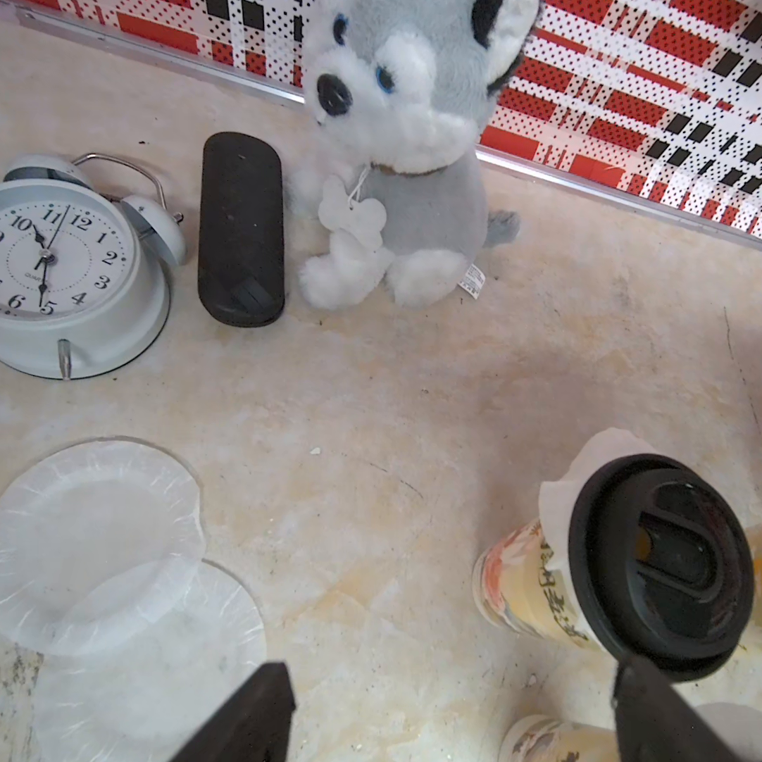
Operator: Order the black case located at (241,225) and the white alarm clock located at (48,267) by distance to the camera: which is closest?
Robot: white alarm clock
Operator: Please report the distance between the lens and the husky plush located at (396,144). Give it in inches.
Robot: 10.9
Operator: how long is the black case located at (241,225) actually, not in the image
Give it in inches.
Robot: 6.2
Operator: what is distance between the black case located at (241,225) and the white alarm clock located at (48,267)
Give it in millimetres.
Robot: 122
